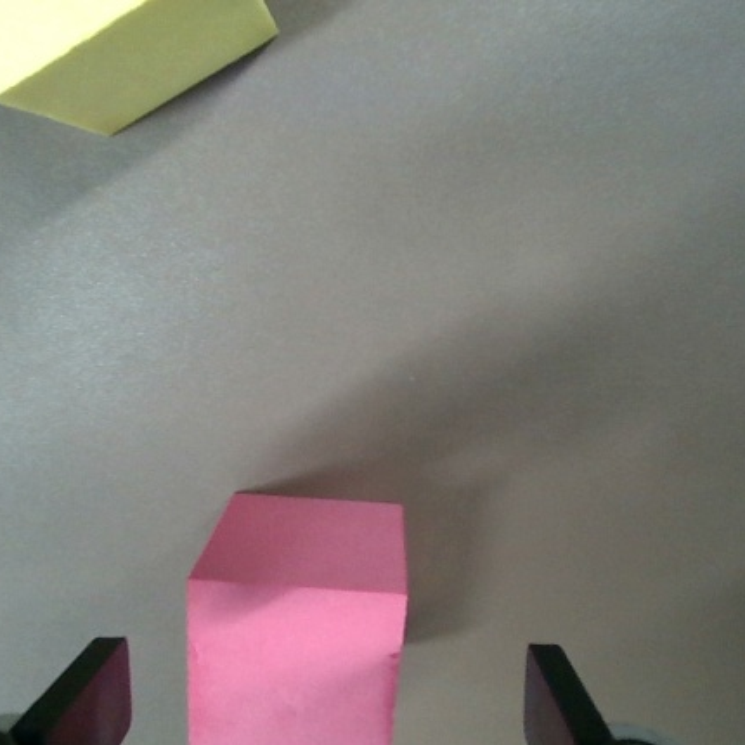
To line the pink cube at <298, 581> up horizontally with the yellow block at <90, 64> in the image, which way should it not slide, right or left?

Right

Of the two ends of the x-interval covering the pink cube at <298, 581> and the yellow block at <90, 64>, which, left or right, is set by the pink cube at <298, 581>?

Right

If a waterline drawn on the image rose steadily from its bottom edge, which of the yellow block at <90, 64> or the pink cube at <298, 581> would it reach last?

The yellow block

